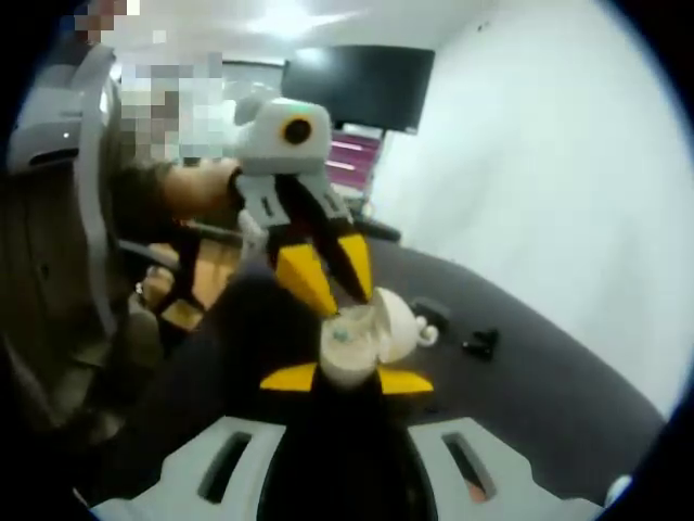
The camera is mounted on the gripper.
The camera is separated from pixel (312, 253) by 14.3 centimetres.
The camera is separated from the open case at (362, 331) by 12.1 centimetres.
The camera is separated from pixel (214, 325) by 13.5 centimetres.
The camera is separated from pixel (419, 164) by 137.9 centimetres.
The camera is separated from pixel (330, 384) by 9.8 centimetres.
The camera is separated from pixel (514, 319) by 33.8 centimetres.
